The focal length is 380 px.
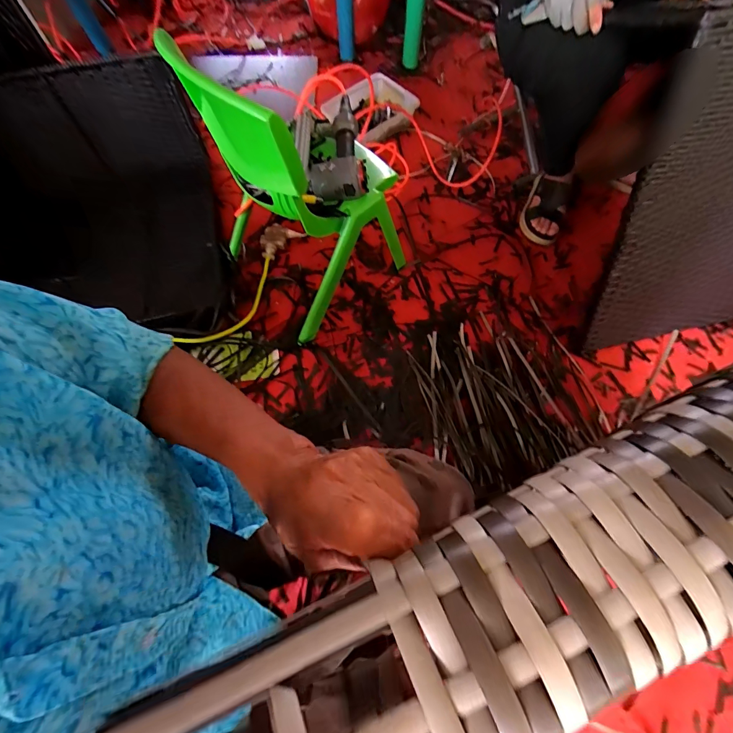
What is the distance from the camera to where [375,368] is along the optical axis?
908 millimetres

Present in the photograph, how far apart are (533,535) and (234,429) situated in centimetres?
21.2

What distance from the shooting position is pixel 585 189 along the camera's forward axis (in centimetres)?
111.1

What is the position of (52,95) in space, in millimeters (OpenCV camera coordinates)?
(-803, -693, 960)

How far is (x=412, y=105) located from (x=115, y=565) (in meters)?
1.41

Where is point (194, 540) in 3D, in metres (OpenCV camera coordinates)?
(-0.135, 0.136, 0.293)

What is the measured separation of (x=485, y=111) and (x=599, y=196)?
49.1 centimetres

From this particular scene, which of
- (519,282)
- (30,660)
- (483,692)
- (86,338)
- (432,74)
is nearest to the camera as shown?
(483,692)

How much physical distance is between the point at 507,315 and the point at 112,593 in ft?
3.11

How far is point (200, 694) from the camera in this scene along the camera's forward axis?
0.12m

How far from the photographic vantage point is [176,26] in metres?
1.75

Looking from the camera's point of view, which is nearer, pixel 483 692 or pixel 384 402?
pixel 483 692

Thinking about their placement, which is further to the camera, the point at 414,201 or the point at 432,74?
the point at 432,74

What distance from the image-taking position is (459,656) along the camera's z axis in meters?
0.12

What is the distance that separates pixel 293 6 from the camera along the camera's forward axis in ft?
5.28

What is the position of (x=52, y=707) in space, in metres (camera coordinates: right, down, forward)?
(-0.143, 0.155, 0.171)

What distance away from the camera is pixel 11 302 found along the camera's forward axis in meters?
0.24

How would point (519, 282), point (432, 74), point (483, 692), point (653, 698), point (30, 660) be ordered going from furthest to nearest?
point (432, 74) > point (519, 282) > point (653, 698) > point (30, 660) > point (483, 692)

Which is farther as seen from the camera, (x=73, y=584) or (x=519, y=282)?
(x=519, y=282)

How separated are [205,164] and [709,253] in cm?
136.6

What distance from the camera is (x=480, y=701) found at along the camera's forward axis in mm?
114

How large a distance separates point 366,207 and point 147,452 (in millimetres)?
625

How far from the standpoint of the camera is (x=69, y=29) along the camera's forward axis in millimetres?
1463
